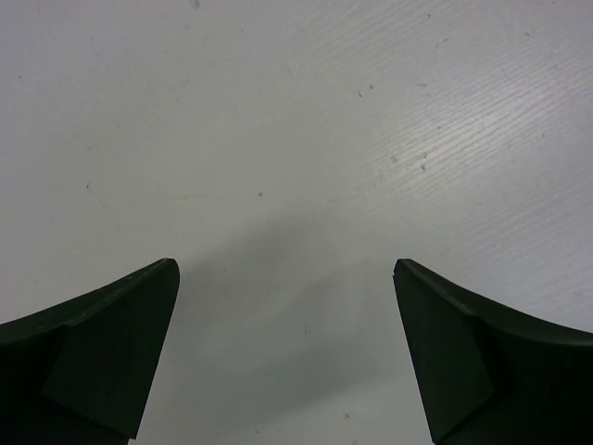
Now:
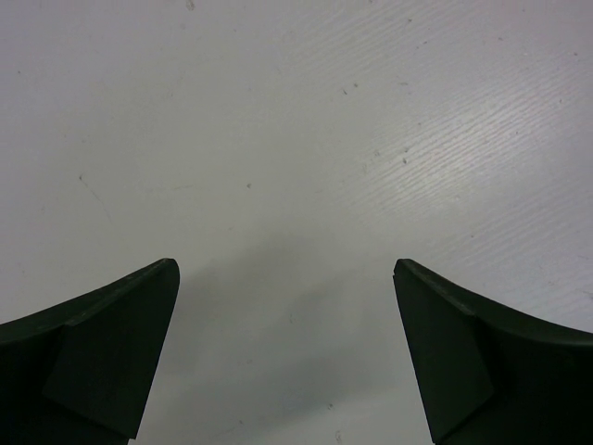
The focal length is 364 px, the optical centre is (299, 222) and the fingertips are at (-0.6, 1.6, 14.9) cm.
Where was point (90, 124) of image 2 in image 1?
[94, 130]
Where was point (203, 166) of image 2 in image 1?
[210, 170]
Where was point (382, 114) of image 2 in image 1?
[399, 118]
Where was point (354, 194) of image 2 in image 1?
[370, 202]
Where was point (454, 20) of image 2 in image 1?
[477, 15]
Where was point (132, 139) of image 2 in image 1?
[137, 144]
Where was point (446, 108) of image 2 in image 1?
[467, 111]
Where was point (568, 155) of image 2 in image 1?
out of view
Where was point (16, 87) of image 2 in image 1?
[16, 92]
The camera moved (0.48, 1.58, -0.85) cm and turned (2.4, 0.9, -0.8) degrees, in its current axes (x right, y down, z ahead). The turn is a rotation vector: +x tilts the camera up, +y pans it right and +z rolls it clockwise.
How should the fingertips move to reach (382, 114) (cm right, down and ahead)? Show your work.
Same point in image 1: (399, 118)
Lens distortion: small
With the camera's turn undone = (399, 118) rotated by (-2.4, -0.9, 0.8) degrees = (393, 136)
Parallax in y = 136 - 114 = 22 px
Pixels from centre = 136 - 222 = -86 px
Depth = (focal length * move down - pixels from centre * move ahead) / parallax = (364 * 1.58 - (-86) * (-0.85)) / 22 = (575.12 - 73.1) / 22 = 502.02 / 22 = 22.8 cm
Right of the camera = (x - centre x) * depth / focal length = (382 - 299) * 22.8 / 364 = 5.2 cm
Down from the camera = (y - centre y) * depth / focal length = (114 - 222) * 22.8 / 364 = -6.8 cm
Offset = (right, down, depth) - fingertips = (5.2, -6.8, 22.8) - (-0.6, 1.6, 14.9) = (5.8, -8.4, 7.9) cm
Would closing now pinch that exact spot? no
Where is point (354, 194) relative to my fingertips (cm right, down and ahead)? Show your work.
Same point in image 1: (370, 202)
Lens distortion: small
With the camera's turn undone = (370, 202) rotated by (-2.4, -0.9, 0.8) degrees = (364, 218)
Parallax in y = 218 - 194 = 24 px
Pixels from centre = 218 - 222 = -4 px
Depth = (focal length * move down - pixels from centre * move ahead) / parallax = (364 * 1.58 - (-4) * (-0.85)) / 24 = (575.12 - 3.4) / 24 = 571.72 / 24 = 23.8 cm
Right of the camera = (x - centre x) * depth / focal length = (354 - 299) * 23.8 / 364 = 3.6 cm
Down from the camera = (y - centre y) * depth / focal length = (194 - 222) * 23.8 / 364 = -1.8 cm
Offset = (right, down, depth) - fingertips = (3.6, -1.8, 23.8) - (-0.6, 1.6, 14.9) = (4.2, -3.4, 8.9) cm
Would closing now pinch that exact spot? no
